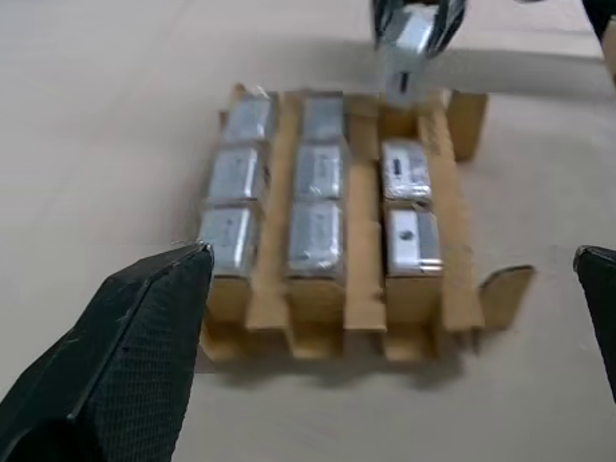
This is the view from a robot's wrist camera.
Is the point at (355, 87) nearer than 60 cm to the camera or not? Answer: Yep.
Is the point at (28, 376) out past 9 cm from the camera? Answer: Nope.
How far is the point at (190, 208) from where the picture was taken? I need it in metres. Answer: Close to 0.320 m.
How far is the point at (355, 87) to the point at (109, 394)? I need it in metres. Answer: About 0.364 m apart.
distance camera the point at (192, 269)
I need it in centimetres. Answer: The camera is 9.1 cm from the point at (192, 269).
